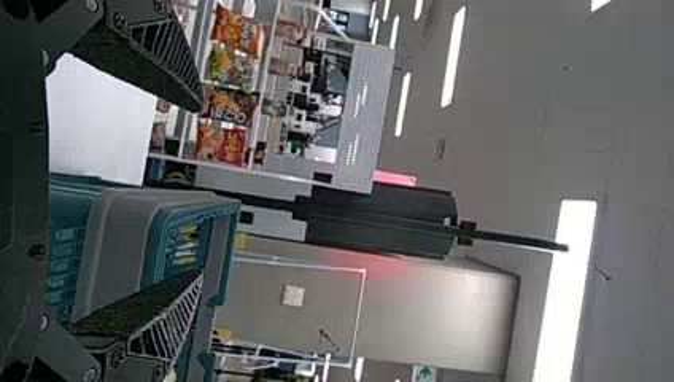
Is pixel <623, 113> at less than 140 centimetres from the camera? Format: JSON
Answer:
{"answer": false}
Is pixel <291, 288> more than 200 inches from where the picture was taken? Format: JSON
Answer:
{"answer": false}
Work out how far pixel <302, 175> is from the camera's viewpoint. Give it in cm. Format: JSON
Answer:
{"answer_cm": 228.5}
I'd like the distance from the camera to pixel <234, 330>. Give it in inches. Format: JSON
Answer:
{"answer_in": 87.6}
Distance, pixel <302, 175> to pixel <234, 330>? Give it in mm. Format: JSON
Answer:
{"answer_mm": 1096}
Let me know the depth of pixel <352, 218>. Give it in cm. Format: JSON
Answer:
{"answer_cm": 154.4}
